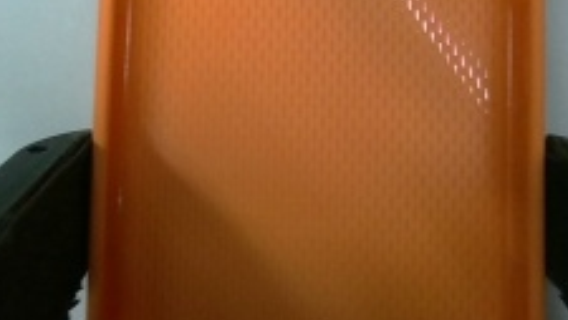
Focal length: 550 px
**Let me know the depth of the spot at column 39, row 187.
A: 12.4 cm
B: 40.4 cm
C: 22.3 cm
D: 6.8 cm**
D

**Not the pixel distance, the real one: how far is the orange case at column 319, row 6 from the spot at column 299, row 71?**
1.1 cm

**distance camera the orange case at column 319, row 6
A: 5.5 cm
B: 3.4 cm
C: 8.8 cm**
C

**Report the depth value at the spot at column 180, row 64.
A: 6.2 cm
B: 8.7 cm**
B

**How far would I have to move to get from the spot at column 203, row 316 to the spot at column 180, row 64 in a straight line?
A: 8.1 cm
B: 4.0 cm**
B

